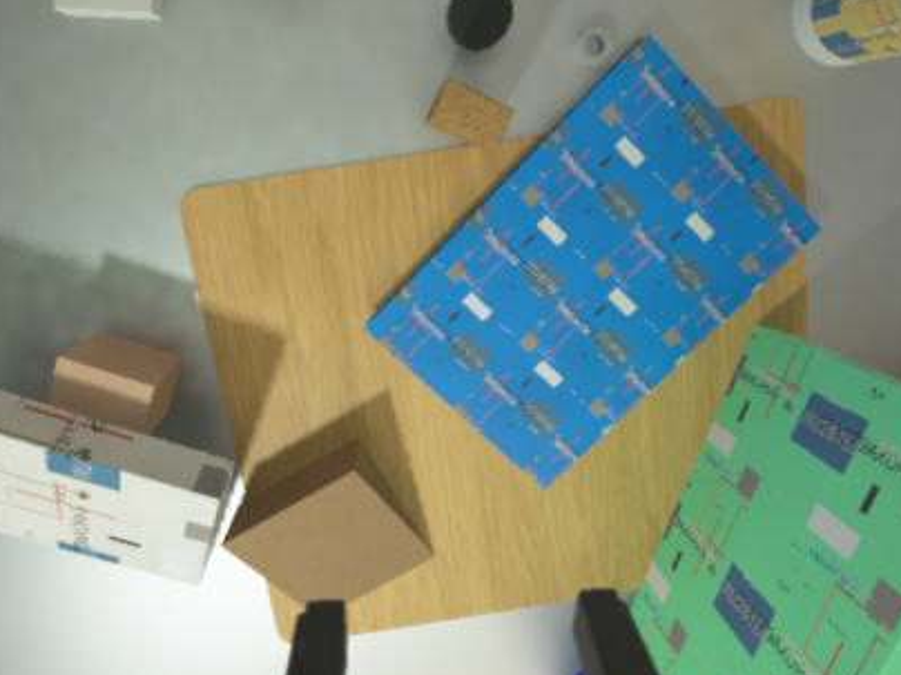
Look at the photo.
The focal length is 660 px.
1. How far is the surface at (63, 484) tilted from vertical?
58°
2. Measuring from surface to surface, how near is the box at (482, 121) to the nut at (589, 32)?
0.049 metres
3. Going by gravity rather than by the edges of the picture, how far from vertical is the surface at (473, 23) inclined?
90°
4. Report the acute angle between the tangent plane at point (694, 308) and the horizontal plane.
0°
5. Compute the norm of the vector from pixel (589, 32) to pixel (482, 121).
0.086 metres
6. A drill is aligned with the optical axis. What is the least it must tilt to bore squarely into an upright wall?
74°
